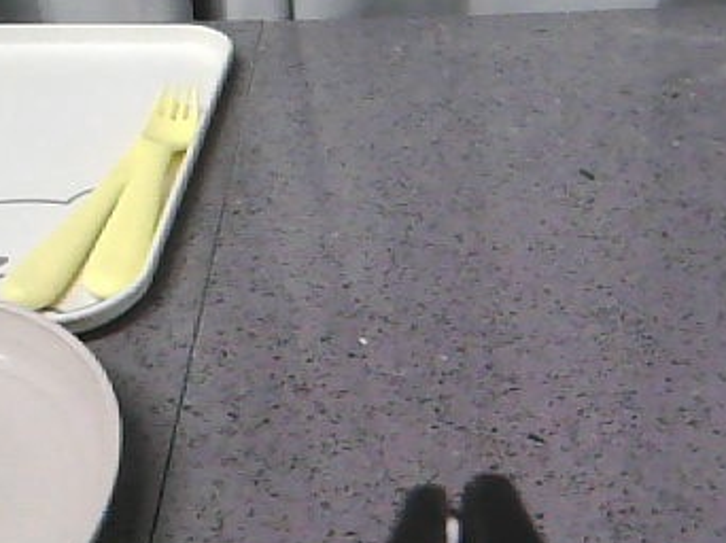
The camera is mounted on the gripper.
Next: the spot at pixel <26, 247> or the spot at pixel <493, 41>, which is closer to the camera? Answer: The spot at pixel <26, 247>
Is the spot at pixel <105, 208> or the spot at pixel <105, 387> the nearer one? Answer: The spot at pixel <105, 387>
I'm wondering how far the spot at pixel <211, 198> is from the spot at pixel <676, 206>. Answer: Approx. 213 millimeters
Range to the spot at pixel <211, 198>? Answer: Approx. 489 millimeters
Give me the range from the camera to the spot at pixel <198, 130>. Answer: Approx. 512 millimeters
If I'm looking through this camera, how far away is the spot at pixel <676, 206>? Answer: Approx. 464 millimeters
